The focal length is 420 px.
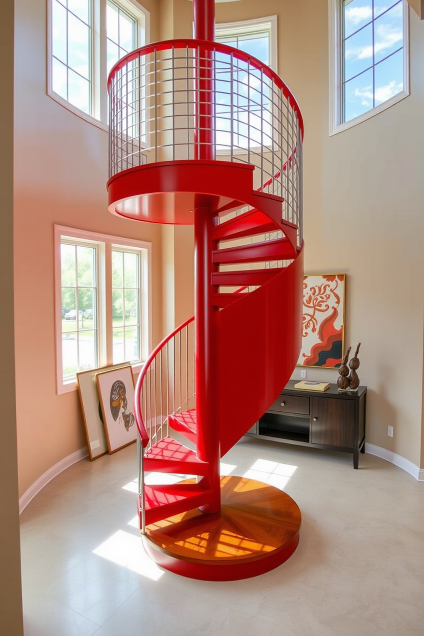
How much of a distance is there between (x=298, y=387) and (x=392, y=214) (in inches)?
79.3

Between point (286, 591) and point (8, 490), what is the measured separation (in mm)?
1742

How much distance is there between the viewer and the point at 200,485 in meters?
3.10

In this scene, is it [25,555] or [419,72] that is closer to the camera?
[25,555]

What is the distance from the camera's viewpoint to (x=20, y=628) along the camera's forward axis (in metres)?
1.69

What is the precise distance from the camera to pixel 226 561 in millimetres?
2531

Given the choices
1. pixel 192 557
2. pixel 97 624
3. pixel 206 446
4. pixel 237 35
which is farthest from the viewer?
pixel 237 35

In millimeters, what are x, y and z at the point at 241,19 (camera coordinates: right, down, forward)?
(366, -3688, 5121)

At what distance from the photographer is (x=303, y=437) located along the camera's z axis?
14.8ft

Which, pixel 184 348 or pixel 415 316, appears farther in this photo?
pixel 184 348

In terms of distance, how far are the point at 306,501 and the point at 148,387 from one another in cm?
244

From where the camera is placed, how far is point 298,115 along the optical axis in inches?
117

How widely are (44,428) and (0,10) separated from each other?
3.16 m

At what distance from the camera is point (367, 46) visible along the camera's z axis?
440 cm

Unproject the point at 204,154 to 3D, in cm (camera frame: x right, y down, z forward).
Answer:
(-5, -124, 313)

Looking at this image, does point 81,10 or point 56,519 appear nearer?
point 56,519

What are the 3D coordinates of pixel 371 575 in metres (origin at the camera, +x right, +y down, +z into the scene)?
(0.98, 1.59, 2.55)

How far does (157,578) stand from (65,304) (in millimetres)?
2630

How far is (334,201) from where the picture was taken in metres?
4.70

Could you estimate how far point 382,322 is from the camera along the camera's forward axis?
432cm

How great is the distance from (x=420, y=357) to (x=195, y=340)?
7.32 feet

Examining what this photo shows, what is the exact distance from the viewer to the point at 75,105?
13.7 ft

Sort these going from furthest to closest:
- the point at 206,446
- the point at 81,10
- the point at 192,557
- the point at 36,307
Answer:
1. the point at 81,10
2. the point at 36,307
3. the point at 206,446
4. the point at 192,557
